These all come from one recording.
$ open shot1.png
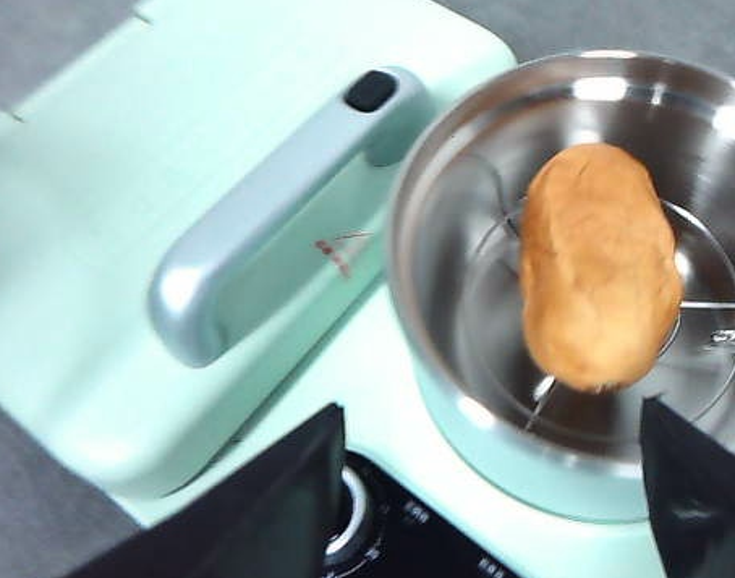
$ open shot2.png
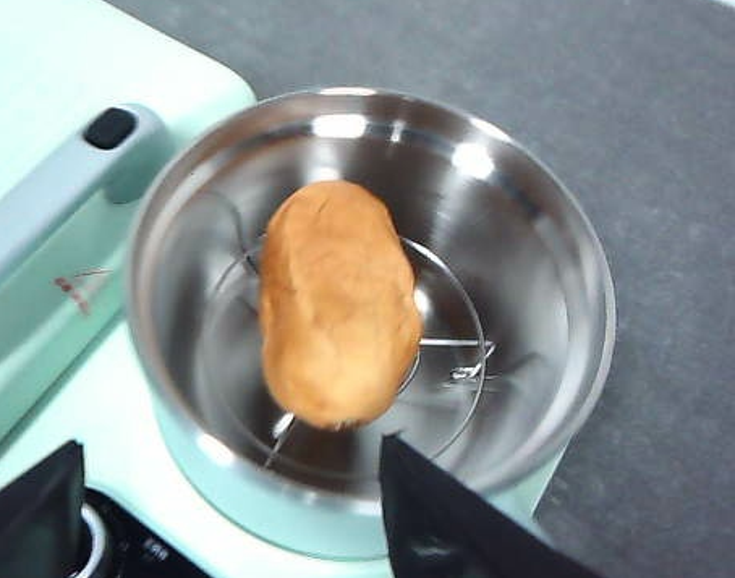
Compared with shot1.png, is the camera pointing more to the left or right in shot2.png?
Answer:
right
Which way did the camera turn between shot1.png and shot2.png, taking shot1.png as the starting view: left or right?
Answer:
right
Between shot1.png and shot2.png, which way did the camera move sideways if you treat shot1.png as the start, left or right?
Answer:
right
